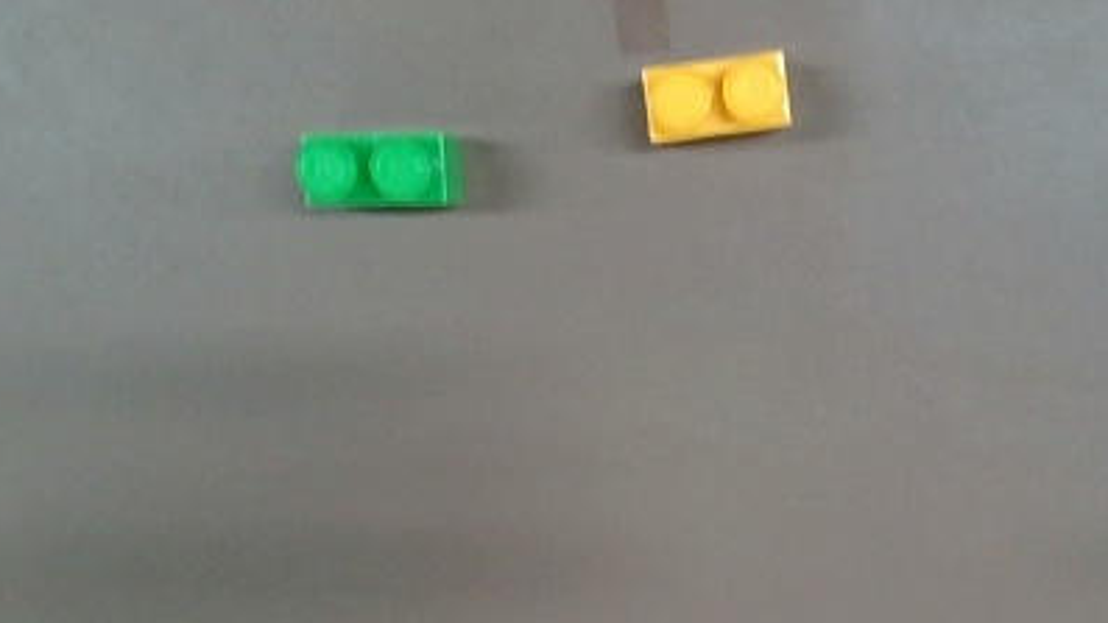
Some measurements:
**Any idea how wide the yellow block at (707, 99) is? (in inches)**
About 1.3 inches.

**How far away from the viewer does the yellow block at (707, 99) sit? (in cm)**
Roughly 46.7 centimeters.

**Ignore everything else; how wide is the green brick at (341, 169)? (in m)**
It measures about 0.031 meters.

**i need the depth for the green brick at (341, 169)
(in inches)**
I'd estimate 18.1 inches.

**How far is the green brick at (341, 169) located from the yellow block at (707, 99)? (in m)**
The distance is about 0.159 meters.

